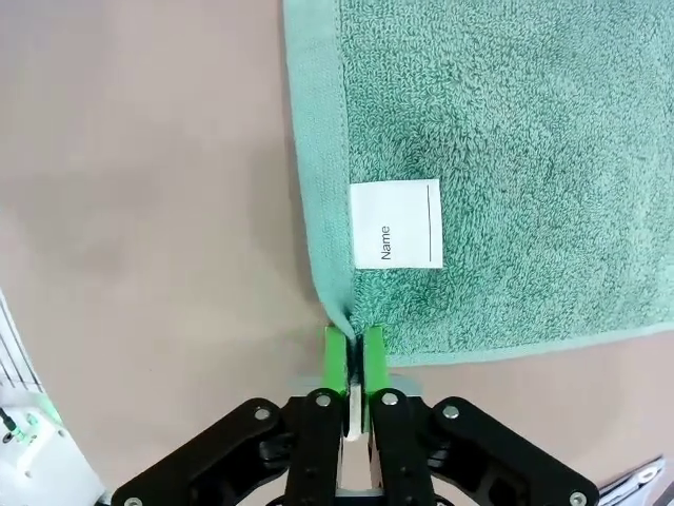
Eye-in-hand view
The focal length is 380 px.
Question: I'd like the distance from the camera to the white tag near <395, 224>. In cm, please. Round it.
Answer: 14cm.

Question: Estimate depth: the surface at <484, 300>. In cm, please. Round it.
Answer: 15cm.

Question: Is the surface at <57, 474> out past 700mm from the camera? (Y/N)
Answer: N.

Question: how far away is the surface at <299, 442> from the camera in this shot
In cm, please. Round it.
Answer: 9cm.

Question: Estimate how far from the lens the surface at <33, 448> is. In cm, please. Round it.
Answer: 31cm.

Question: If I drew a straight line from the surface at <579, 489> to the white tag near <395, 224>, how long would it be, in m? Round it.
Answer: 0.10m.

